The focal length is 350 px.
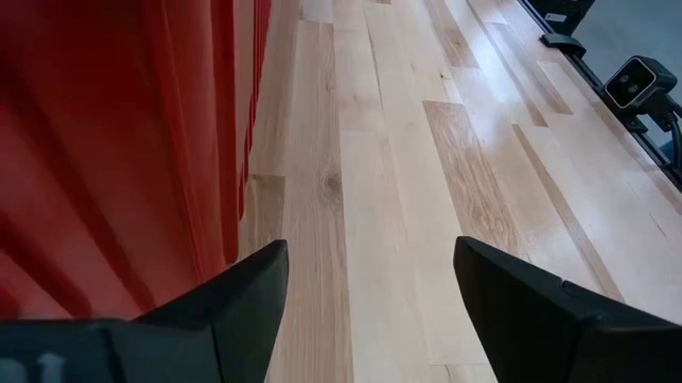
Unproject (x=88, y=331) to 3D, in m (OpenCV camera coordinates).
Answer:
(-0.026, 0.014, 0.035)

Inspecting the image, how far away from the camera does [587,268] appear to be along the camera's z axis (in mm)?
253

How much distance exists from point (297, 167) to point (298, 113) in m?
0.066

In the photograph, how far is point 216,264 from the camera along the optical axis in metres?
0.160

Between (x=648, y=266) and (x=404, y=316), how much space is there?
20.6 cm

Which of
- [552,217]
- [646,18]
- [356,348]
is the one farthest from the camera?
[646,18]

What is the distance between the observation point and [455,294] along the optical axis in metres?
0.224

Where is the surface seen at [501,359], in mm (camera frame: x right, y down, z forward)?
(38, 39, 82)

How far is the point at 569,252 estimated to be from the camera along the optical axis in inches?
10.23

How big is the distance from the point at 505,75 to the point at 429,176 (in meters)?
0.217

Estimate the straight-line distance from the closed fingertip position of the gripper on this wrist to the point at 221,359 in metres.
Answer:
0.060

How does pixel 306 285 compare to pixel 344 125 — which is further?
pixel 344 125

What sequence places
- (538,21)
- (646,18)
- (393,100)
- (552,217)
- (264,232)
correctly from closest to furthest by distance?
(264,232), (552,217), (393,100), (538,21), (646,18)

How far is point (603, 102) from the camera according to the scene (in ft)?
1.336

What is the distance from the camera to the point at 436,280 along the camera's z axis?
0.228 m

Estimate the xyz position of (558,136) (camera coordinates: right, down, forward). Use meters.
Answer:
(0.221, -0.060, 0.351)

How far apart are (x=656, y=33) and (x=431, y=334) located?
362.3 centimetres

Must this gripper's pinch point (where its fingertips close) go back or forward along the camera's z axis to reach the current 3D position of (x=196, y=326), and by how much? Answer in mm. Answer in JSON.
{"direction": "back", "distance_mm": 54}

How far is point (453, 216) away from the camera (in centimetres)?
26.5

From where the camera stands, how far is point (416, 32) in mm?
446

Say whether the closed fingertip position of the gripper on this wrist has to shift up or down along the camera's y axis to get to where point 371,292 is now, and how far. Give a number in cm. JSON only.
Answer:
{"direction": "down", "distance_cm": 4.2}

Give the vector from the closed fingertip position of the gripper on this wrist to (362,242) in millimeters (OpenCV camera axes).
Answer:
(3, 13, 129)

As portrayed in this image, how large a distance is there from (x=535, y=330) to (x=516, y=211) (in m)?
0.232

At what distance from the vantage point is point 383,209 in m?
0.259

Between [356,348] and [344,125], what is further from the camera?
[344,125]

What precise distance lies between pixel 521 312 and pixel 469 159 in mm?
254
